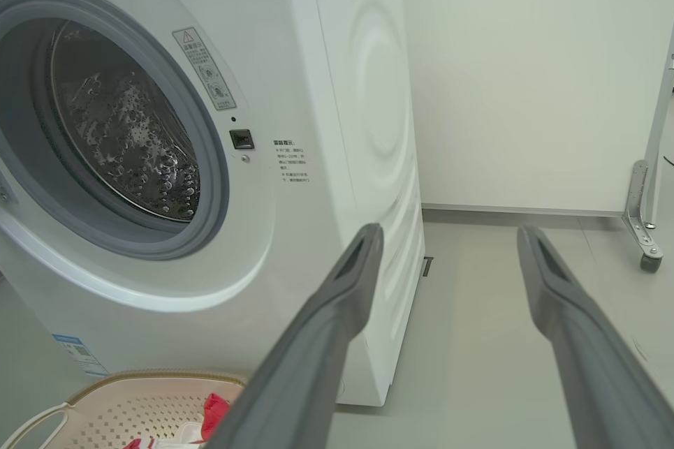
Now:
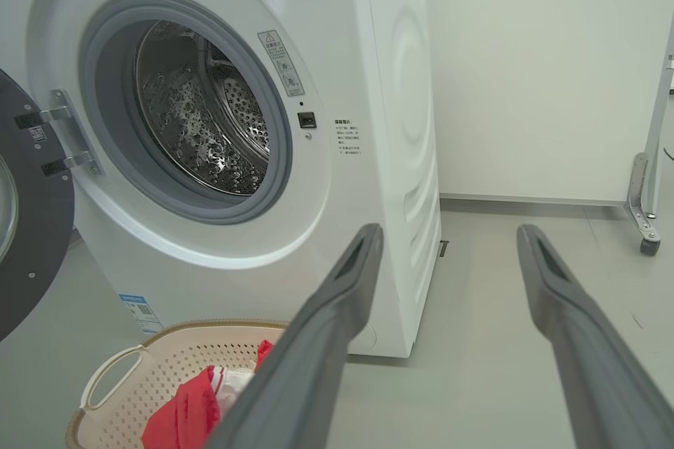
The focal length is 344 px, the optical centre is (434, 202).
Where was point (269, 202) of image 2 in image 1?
[208, 236]
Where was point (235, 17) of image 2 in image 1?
[142, 12]
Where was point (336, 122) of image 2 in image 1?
[275, 143]
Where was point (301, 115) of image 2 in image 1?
[234, 133]
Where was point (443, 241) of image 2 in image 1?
[427, 257]
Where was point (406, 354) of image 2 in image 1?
[380, 402]
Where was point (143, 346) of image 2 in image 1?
[69, 403]
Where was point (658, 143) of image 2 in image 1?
[658, 149]
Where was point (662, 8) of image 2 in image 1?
[665, 1]
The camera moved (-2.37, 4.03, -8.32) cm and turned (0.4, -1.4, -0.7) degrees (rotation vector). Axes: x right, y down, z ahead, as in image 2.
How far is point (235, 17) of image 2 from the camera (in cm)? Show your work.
Match in image 1: (142, 12)
Lens distortion: too large to triangulate
Depth ≈ 38.7 cm
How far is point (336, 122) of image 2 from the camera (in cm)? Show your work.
Match in image 1: (275, 143)
Lens distortion: small
With the camera's turn undone = (275, 143) rotated by (-0.4, 1.4, 0.7) degrees = (286, 144)
Disparity in x = 286 - 336 = -50 px
Pixels from centre = 286 - 434 = -148 px
Depth = (focal length · move right - pixels from centre · move ahead) / disparity = (344 · (-2.37) - (-148) · (-8.32)) / (-50) = (-815.28 - 1231.36) / (-50) = -2046.64 / (-50) = 40.9 cm
